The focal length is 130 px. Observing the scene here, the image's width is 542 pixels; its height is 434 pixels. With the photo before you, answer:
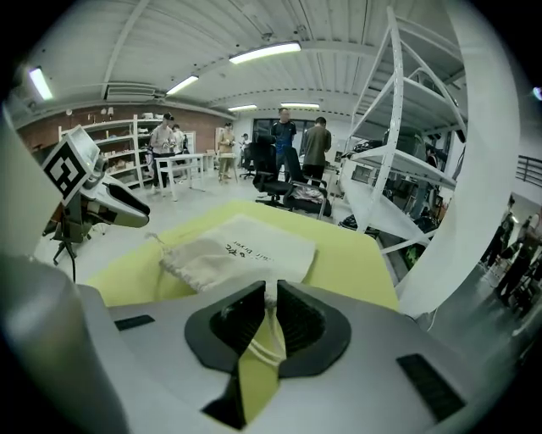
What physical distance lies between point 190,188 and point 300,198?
2.701 meters

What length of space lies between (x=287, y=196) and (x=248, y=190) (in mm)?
1878

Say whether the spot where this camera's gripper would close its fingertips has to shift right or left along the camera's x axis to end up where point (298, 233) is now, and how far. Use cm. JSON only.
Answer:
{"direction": "right", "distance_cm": 8.7}

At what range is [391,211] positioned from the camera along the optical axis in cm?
89.4

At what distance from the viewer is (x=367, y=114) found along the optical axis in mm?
804

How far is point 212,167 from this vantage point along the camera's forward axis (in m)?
5.210

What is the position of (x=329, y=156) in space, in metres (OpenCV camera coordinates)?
(2.280, -2.444, 4.514)

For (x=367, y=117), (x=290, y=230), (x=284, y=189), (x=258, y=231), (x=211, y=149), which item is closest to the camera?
(x=258, y=231)

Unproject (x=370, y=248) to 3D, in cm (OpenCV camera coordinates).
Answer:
(31.3, 9.7, 34.3)

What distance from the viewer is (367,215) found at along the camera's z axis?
1.948ft

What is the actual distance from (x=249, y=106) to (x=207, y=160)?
9.147 feet

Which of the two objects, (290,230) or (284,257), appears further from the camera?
(290,230)

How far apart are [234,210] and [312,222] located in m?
0.294

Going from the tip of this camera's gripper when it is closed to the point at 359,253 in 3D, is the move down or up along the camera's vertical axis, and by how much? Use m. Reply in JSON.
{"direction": "down", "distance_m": 0.049}

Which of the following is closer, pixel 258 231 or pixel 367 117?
pixel 258 231

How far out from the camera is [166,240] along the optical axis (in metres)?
0.287

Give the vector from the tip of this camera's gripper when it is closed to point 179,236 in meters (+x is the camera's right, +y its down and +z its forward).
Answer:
(-0.248, -0.004, 0.203)

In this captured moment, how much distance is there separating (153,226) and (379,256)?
2127mm

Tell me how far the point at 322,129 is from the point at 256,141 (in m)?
0.980

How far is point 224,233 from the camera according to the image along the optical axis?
31.3 cm

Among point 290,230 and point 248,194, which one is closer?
point 290,230

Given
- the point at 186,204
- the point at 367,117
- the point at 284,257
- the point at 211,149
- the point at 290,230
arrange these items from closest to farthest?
1. the point at 284,257
2. the point at 290,230
3. the point at 367,117
4. the point at 186,204
5. the point at 211,149

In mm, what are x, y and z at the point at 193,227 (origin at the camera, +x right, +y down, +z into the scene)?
(-237, 28, 353)

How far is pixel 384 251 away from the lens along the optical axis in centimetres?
62.3

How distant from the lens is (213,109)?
4062mm

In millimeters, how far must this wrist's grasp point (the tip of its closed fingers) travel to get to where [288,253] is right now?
186

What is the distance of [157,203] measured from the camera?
6.200ft
